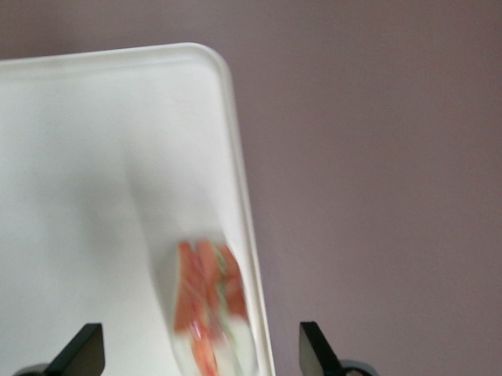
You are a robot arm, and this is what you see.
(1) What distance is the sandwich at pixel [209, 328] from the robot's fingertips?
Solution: Around 12.1 centimeters.
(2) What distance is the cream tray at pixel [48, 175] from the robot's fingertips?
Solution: Around 21.8 centimeters.
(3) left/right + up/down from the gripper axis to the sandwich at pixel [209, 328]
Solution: 0.4 centimeters to the left / 5.5 centimeters down.
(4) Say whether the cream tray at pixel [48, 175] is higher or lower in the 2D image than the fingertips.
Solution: Higher.
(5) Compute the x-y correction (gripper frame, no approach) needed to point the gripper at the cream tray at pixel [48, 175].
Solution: 14.7 centimeters to the left / 6.6 centimeters up.
